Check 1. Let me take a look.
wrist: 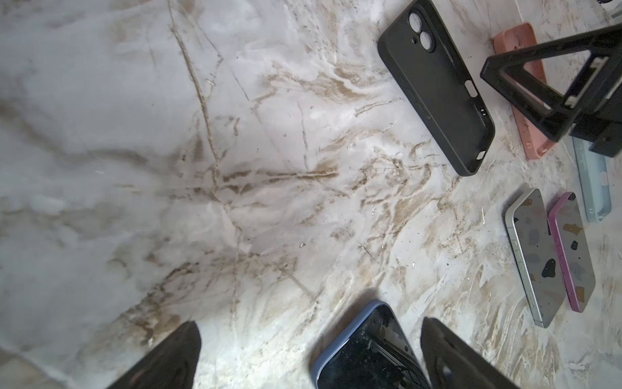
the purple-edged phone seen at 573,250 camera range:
30 cm.
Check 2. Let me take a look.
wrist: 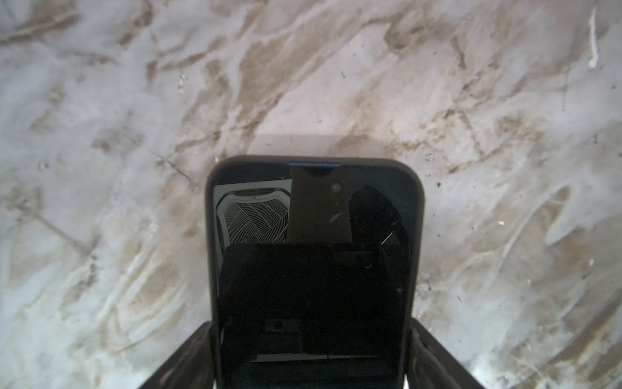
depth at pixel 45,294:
10 cm.
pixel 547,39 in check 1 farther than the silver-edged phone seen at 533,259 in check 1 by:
8 cm.
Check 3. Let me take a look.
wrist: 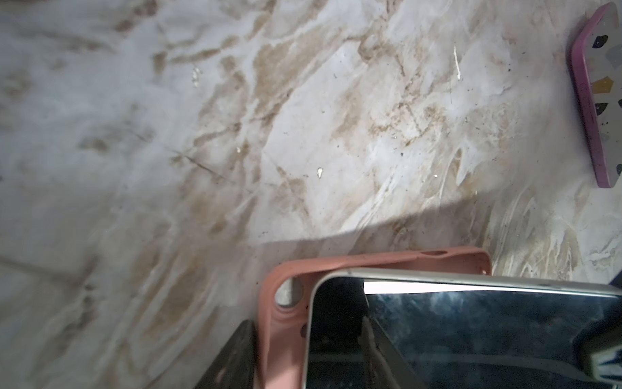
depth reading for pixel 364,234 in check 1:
17 cm.
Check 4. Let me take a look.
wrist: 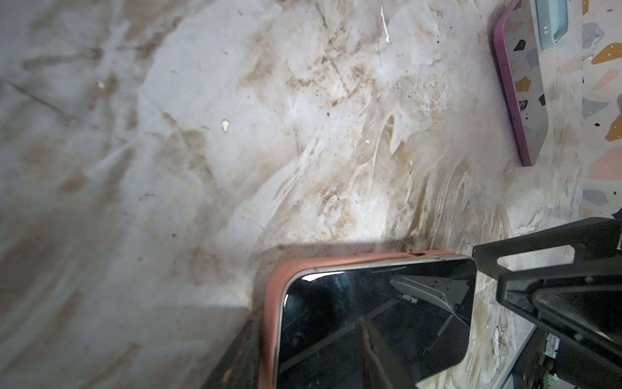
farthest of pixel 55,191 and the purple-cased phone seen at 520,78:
The purple-cased phone seen at 520,78.
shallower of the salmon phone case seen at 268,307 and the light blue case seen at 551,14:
The salmon phone case.
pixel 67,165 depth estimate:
7 cm.
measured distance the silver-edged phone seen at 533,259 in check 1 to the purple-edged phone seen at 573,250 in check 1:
10 cm.
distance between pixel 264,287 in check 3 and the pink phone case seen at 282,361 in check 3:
3 cm.
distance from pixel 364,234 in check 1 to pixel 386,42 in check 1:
15 cm.
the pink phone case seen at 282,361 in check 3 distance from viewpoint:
9 cm.
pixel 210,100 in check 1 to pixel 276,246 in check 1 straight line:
9 cm.
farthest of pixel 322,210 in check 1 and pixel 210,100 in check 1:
Pixel 322,210 in check 1.
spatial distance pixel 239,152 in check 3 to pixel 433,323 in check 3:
11 cm.
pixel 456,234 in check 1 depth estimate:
22 cm.
